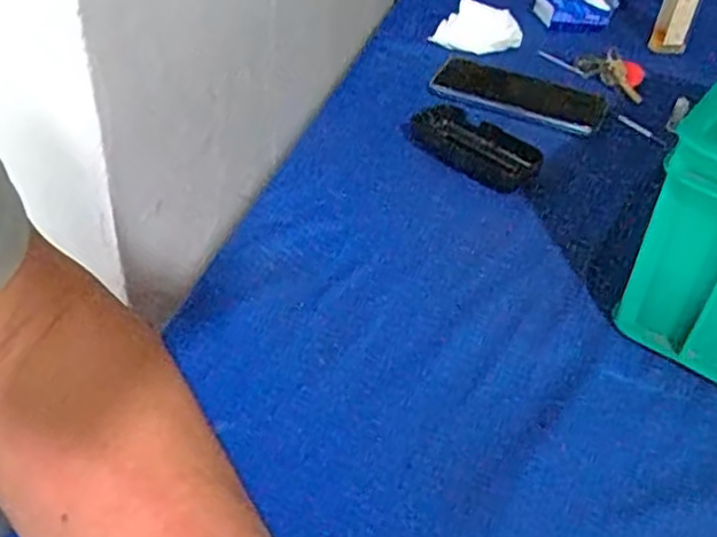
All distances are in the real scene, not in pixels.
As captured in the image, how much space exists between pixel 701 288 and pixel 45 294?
34.8cm

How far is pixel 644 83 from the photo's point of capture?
0.703m

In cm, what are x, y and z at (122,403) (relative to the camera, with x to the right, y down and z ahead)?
(-9.9, 5.6, 31.9)

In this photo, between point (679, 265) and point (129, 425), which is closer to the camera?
point (129, 425)

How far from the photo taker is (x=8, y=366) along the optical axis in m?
0.329

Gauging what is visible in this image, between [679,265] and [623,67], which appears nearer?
[679,265]

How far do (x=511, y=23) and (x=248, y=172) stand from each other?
0.516 metres

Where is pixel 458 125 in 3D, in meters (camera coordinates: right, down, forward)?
(0.084, -0.120, 0.612)

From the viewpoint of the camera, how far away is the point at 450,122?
61.6cm

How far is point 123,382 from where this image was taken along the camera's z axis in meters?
0.327

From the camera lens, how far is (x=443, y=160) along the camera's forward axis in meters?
0.616

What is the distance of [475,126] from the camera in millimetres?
606

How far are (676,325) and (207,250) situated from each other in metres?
0.741

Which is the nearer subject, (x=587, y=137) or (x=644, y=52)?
(x=587, y=137)

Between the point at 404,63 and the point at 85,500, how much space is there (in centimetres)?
50.7

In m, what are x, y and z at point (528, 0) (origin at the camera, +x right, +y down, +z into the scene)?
(0.201, -0.317, 0.853)

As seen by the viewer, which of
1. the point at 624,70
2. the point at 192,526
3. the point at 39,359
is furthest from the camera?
the point at 624,70

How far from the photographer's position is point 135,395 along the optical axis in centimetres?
32.2

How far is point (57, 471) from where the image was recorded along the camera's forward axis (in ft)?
1.015

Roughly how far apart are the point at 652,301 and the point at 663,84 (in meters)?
0.365

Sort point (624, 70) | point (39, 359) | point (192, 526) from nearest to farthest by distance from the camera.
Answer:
point (192, 526) < point (39, 359) < point (624, 70)

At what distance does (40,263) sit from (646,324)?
1.134 feet

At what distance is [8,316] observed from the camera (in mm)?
334
